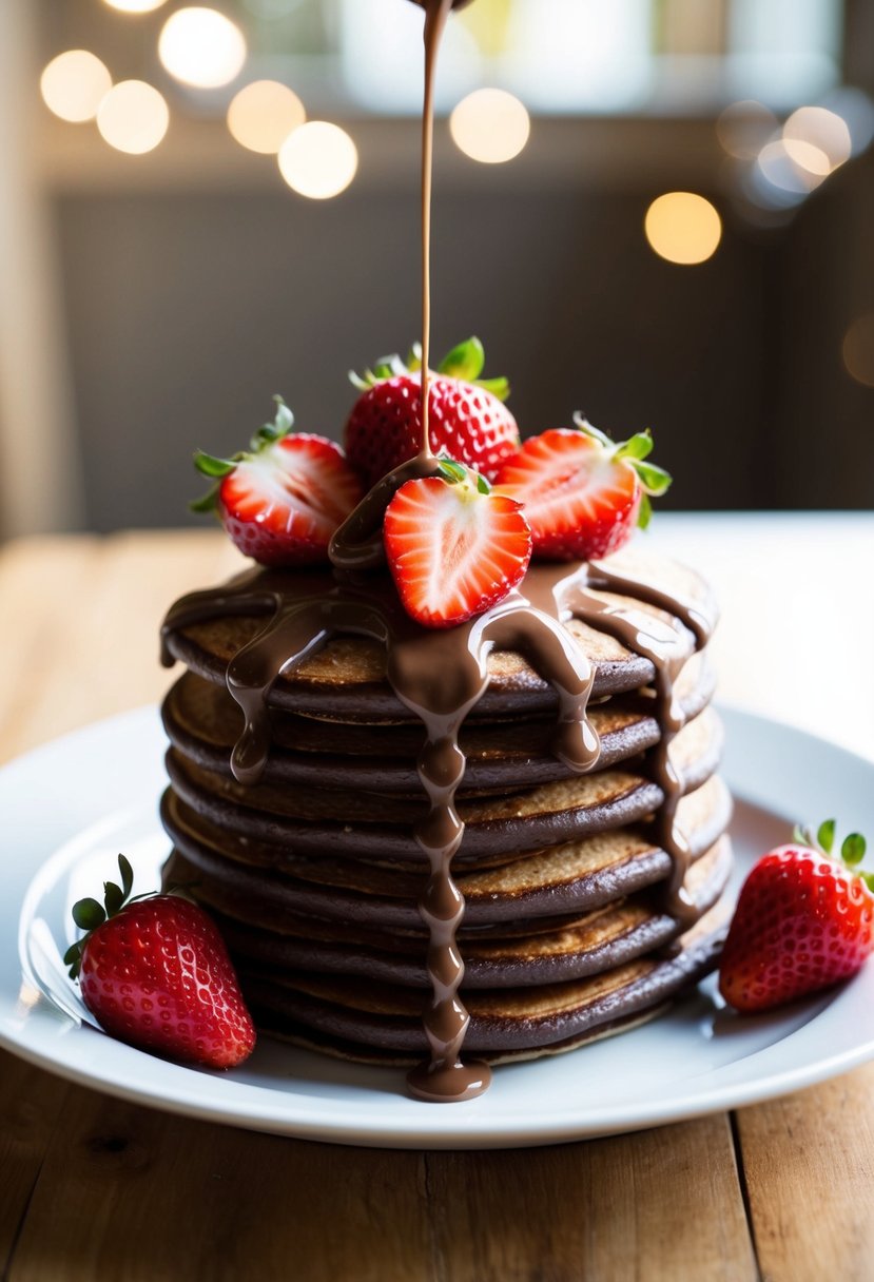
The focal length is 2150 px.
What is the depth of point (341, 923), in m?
0.42
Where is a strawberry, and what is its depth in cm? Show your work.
Pixel: (159, 975)
Edge pixels: (84, 899), (241, 1061)
Span in the image = sqrt((241 - 84)**2 + (1061 - 899)**2) = 226 px
Actual span ~ 4.2 cm
Depth = focal length * actual span / span in the image = 2150 * 4.2 / 226 = 40.0 cm
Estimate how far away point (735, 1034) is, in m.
0.42
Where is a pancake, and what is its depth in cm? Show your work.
Pixel: (450, 807)
Edge pixels: (170, 779), (723, 830)
Span in the image = sqrt((723 - 170)**2 + (830 - 779)**2) = 555 px
Actual span ~ 10.7 cm
Depth = focal length * actual span / span in the image = 2150 * 10.7 / 555 = 41.5 cm
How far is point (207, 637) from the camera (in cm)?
43.0
